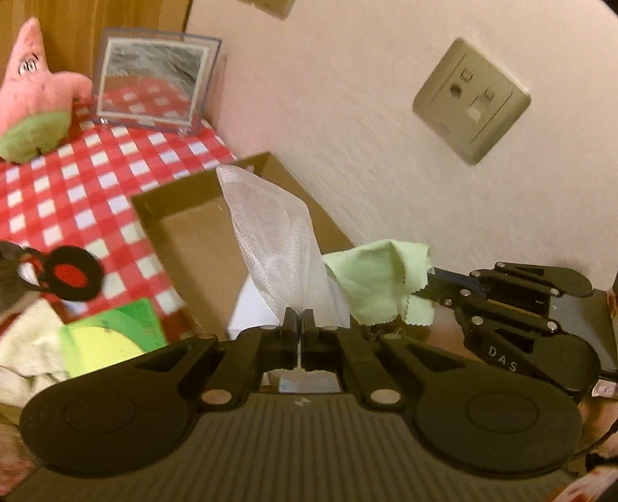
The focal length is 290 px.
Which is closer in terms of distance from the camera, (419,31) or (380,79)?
(419,31)

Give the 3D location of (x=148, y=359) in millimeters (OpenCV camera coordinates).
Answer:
(-44, 33, 70)

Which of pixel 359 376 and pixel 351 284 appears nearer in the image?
pixel 359 376

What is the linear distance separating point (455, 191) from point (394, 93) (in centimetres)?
11.6

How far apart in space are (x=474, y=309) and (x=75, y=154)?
55.3cm

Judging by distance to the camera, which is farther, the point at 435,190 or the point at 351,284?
the point at 435,190

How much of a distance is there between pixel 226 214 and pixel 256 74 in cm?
22.0

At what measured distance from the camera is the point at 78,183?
33.1 cm

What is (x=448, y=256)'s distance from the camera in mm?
280

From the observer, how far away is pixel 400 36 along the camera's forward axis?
21.6cm

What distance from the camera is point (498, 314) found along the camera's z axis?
0.134 metres

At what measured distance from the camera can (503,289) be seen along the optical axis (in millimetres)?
164

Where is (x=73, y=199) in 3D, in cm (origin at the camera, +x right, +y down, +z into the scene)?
(-32.8, -6.6, 31.6)

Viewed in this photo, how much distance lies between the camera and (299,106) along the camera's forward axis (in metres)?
0.348

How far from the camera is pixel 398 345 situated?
0.275 feet

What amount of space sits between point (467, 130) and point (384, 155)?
0.328 feet

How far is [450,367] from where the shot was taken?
0.069m

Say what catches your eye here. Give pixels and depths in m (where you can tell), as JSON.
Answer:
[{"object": "white mesh cloth", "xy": [270, 231]}, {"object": "green pack", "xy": [112, 336], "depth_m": 0.188}, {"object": "wall", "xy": [386, 115], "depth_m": 0.270}, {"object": "cream cloth", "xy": [27, 340]}, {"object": "green cloth", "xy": [381, 284], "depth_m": 0.201}, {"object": "brown cardboard box", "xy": [185, 239], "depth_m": 0.351}]
